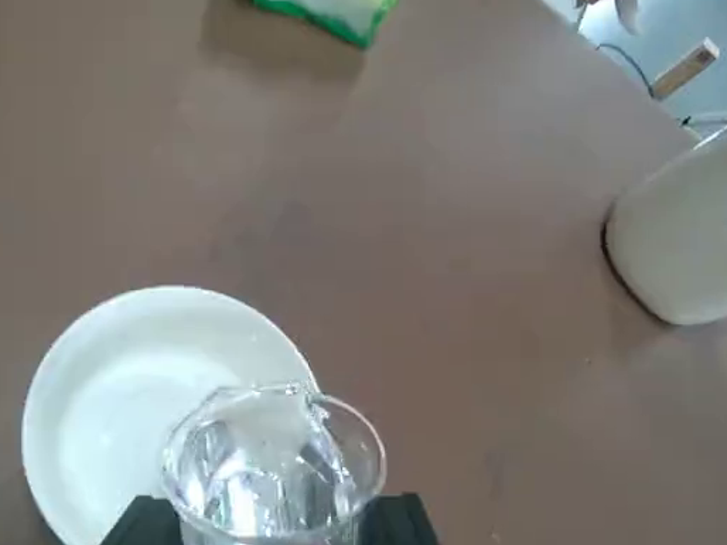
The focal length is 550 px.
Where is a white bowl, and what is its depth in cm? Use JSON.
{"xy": [136, 363], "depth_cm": 24.8}
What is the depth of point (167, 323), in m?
0.239
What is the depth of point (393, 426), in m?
0.313
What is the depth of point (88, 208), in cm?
27.9
